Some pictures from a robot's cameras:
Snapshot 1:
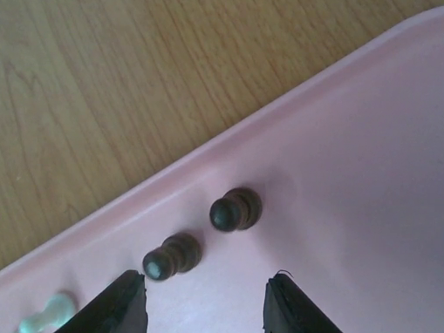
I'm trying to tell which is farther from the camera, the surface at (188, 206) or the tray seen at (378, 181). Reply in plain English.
The surface at (188, 206) is the more distant one.
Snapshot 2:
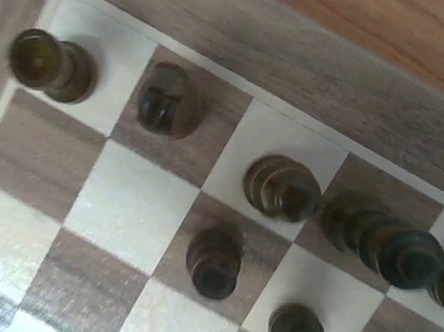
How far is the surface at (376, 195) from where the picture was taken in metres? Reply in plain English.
0.147 m or so.
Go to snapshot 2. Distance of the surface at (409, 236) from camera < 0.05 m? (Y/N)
N
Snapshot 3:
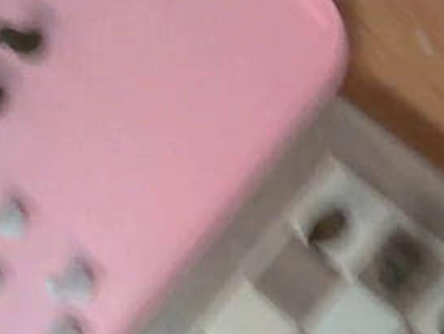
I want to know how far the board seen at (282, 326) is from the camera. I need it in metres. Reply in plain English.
Depth: 0.263 m.
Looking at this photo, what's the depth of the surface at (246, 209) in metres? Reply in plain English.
0.268 m or so.
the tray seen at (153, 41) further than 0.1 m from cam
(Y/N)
Y
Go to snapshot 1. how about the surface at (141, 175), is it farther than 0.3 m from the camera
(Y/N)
N
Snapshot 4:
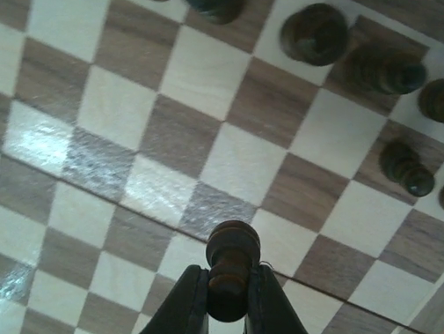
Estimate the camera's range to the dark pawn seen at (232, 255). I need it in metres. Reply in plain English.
0.091 m, roughly.
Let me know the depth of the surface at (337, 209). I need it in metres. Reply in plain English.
Its depth is about 0.156 m.
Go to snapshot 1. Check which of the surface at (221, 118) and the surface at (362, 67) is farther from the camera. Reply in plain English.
The surface at (221, 118).
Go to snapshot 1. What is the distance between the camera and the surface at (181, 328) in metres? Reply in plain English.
The depth is 0.141 m.
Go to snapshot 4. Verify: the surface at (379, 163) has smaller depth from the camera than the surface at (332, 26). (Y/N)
N
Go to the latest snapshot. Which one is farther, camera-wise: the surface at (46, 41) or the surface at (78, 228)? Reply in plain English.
The surface at (78, 228).
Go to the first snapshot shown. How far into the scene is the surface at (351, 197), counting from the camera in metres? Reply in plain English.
0.122 m.
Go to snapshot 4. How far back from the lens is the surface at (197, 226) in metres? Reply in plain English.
Around 0.167 m.
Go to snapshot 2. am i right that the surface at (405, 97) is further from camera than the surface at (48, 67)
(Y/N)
Y
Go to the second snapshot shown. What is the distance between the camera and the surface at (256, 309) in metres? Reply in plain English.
Maybe 0.148 m.
